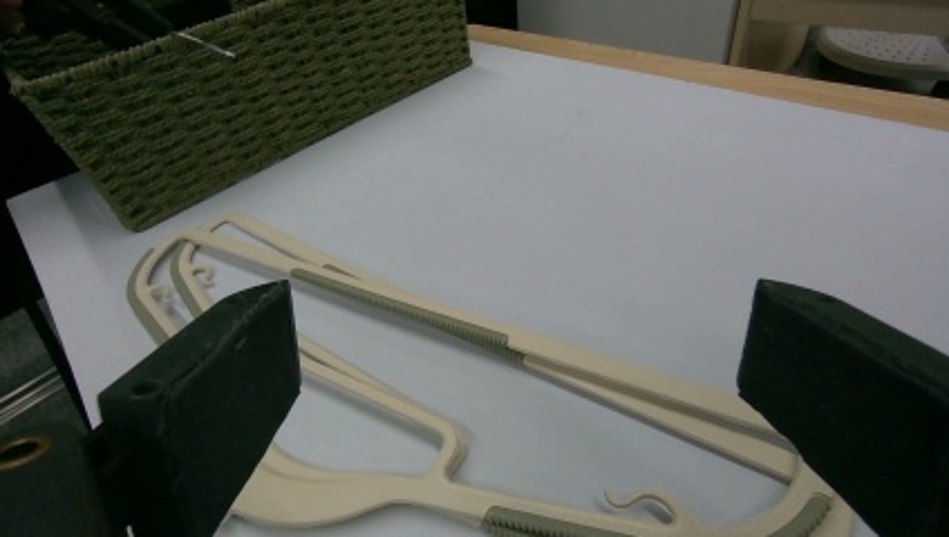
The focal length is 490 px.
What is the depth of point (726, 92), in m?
0.406
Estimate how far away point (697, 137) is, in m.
0.365
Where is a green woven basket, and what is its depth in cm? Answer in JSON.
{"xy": [168, 117], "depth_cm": 36.3}
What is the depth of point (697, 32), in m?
1.372
